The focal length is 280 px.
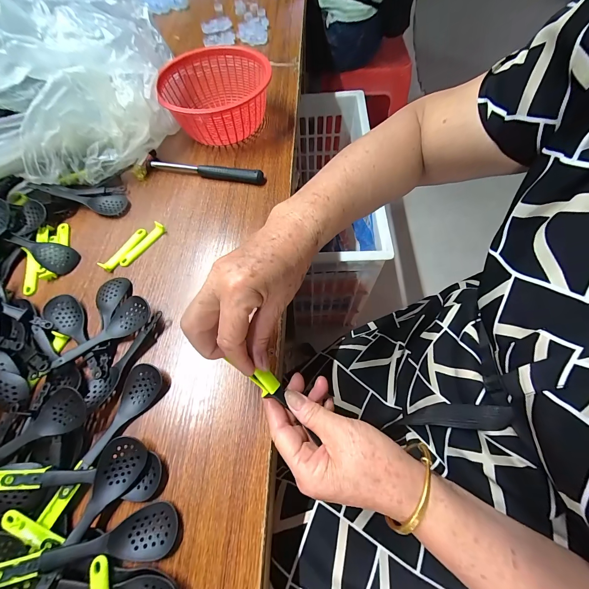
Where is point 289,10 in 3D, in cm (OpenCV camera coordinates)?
(-1.3, -71.4, 69.7)

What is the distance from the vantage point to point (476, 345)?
0.332 m

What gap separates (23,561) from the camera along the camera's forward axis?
21.9 centimetres

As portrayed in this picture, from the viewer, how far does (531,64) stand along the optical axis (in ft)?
0.671

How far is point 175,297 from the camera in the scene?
35.4 cm

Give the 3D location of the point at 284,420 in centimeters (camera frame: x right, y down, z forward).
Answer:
(-0.9, 11.5, 25.1)

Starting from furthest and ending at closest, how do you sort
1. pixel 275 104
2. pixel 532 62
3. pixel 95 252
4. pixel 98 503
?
1. pixel 275 104
2. pixel 95 252
3. pixel 98 503
4. pixel 532 62

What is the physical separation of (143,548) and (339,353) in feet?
1.110

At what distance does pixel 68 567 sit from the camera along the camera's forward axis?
0.746 feet

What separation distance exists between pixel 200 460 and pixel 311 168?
104.0 centimetres

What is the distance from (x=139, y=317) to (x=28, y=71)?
32.2cm

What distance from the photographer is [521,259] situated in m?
0.236

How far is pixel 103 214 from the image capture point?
0.411m

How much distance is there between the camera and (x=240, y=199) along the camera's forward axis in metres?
0.419

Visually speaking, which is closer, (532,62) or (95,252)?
(532,62)

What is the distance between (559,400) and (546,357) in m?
0.029

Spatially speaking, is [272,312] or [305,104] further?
[305,104]

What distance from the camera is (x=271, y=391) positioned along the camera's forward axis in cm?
25.8

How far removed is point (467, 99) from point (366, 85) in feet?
2.972

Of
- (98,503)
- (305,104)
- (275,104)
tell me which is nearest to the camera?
(98,503)

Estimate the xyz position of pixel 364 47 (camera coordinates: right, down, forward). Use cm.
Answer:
(22.7, -80.5, 90.2)

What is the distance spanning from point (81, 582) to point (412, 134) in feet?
1.666

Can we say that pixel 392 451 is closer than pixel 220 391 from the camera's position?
Yes
